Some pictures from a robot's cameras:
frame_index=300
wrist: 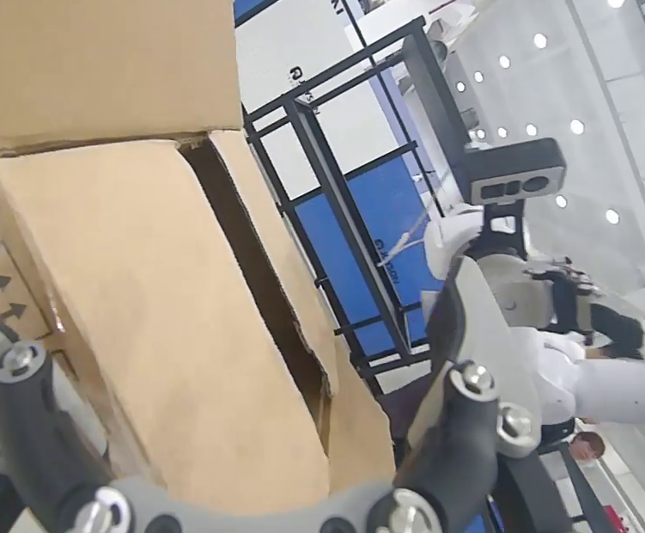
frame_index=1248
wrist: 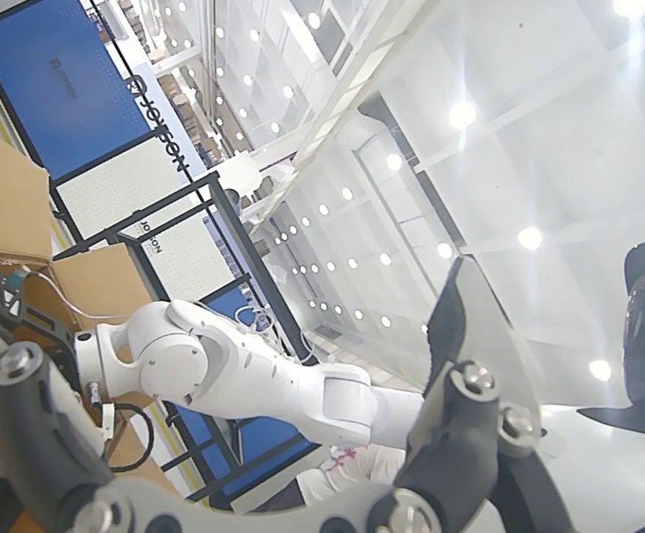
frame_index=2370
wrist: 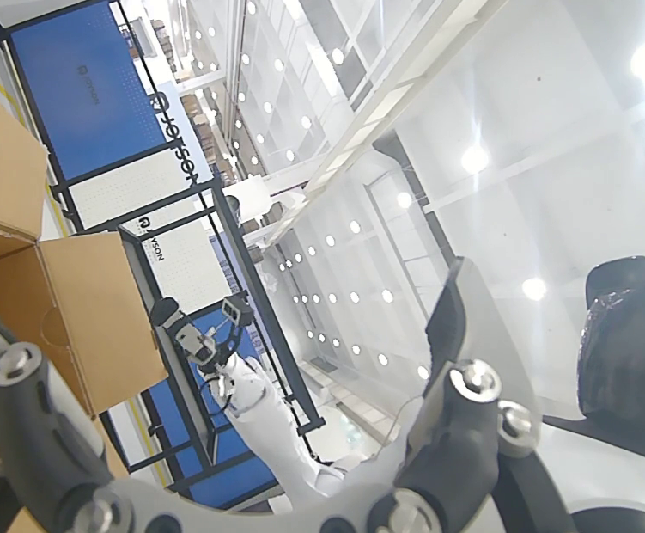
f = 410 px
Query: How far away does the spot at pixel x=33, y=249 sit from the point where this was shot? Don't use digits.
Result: forty-five centimetres
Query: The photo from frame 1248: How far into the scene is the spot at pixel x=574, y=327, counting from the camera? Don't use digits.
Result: five hundred sixteen centimetres
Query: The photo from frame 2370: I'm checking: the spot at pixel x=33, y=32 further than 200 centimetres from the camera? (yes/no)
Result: yes
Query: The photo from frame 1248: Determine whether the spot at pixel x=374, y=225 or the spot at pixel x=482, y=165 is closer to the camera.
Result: the spot at pixel x=482, y=165
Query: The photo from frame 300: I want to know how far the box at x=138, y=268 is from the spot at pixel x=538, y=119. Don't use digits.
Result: seven hundred three centimetres
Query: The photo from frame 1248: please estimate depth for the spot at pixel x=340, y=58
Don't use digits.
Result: five hundred thirty-seven centimetres
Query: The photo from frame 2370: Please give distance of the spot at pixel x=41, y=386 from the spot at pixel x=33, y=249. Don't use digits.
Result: forty-nine centimetres
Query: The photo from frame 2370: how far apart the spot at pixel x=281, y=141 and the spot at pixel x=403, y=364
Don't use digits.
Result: three hundred ninety centimetres
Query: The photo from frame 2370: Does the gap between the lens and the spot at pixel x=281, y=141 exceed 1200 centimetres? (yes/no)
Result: no
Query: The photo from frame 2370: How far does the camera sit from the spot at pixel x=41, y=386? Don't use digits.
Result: seven centimetres
